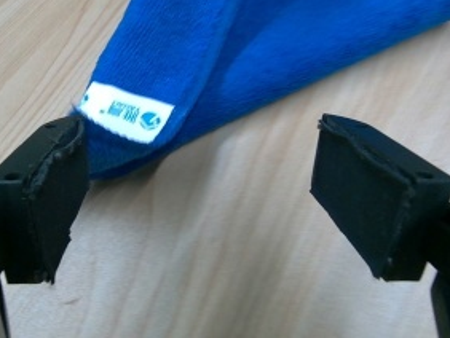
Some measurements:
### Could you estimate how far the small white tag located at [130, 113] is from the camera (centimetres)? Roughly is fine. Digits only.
13

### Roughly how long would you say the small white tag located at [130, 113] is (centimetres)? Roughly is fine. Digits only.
3

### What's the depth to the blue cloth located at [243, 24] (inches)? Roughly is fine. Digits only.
7

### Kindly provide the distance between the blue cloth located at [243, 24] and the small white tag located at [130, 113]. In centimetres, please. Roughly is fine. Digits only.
8

